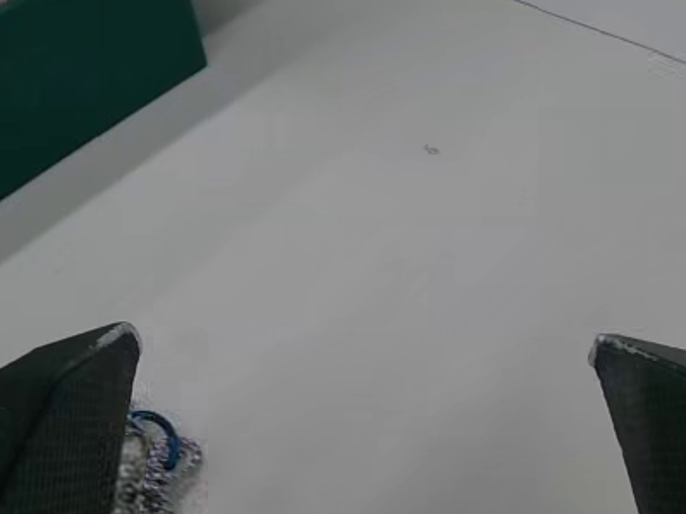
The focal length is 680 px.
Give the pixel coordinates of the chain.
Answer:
[150, 471]

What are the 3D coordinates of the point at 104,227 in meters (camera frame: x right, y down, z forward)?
(-0.076, -0.009, 0.213)

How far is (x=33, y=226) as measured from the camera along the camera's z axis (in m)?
0.21

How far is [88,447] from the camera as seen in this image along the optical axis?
77mm

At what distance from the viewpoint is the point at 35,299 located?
7.73 inches

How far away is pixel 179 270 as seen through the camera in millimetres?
200

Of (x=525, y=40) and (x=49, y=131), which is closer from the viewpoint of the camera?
(x=49, y=131)

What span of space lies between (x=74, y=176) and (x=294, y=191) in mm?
77

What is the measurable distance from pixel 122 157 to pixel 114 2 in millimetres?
50

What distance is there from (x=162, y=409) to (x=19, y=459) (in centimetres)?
11.4

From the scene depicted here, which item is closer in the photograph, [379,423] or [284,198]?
[379,423]

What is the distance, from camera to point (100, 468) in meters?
0.08

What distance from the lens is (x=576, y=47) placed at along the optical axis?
10.08 inches

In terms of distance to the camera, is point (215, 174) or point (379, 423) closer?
point (379, 423)

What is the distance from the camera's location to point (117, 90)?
0.24 metres

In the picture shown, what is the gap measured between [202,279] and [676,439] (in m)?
0.14

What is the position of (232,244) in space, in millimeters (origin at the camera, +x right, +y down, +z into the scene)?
(-34, -3, 205)

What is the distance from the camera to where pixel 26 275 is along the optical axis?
0.20 meters
